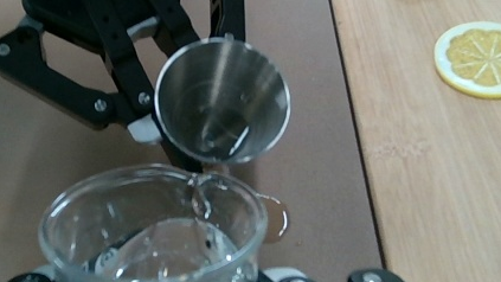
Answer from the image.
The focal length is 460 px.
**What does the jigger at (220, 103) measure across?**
About 5.1 centimeters.

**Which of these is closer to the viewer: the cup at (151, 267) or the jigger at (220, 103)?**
Pretty sure it's the cup.

